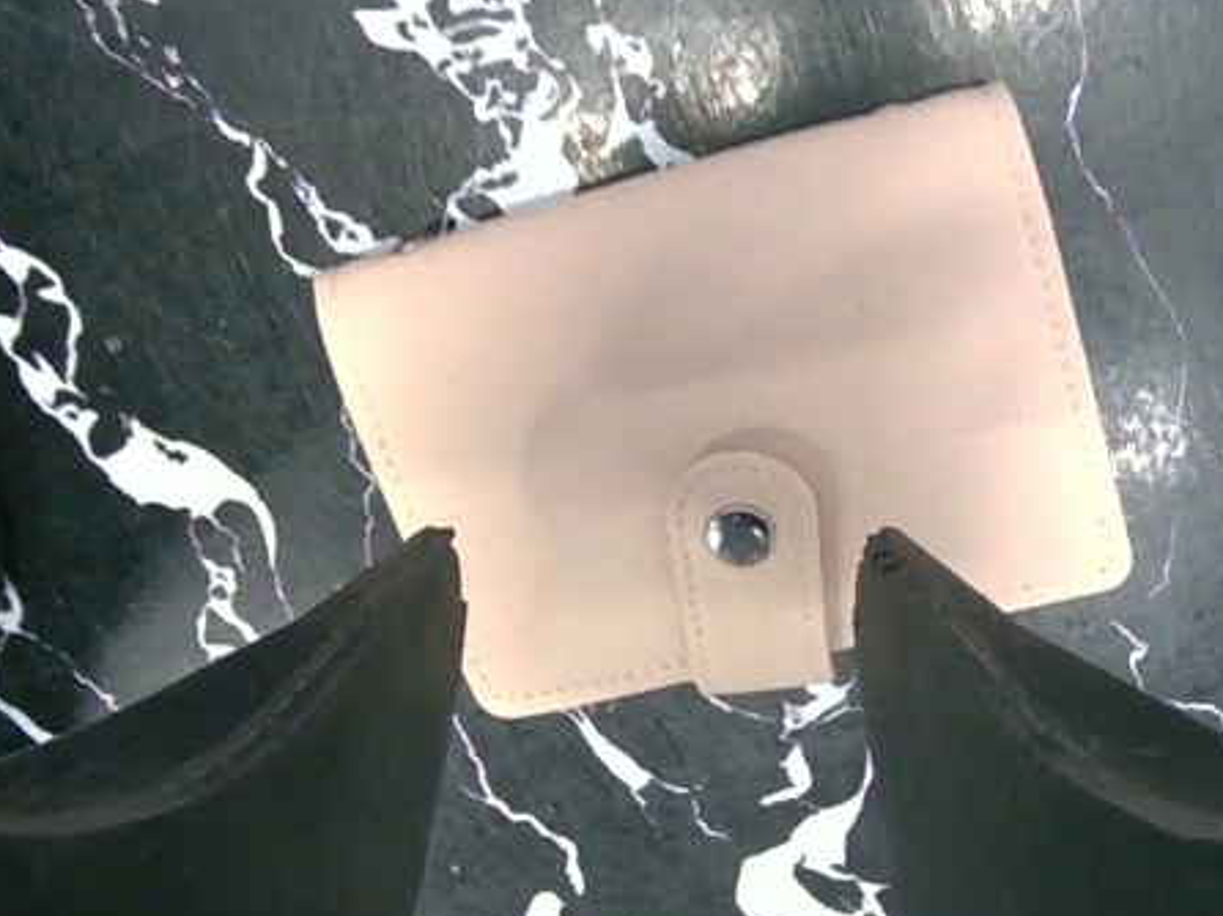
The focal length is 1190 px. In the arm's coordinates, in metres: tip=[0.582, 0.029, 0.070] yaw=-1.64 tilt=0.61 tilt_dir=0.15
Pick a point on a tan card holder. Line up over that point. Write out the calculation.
Tan card holder: at (736, 363)
Going straight down, the gripper lands at: (682, 474)
Error right in the picture ≈ 0.008 m
Error up in the picture ≈ 0.017 m
Picture right, in the arm's axes = (cos(yaw), sin(yaw)) = (cos(-1.64), sin(-1.64)) = (-0.069, -0.998)
Picture up, in the arm's axes = (-sin(yaw), cos(yaw)) = (0.998, -0.069)
Move = error right · picture right + error up · picture up = 0.008 · (-0.069, -0.998) + 0.017 · (0.998, -0.069) = (0.016, -0.009) m
Target = tip + move = (0.582, 0.029) + (0.016, -0.009) = (0.598, 0.020) m
Distance to move = √(0.016² + (-0.009)²) = 0.018 m
Lined up before moving (within 0.02 m)? 0.018 < 0.02, so yes
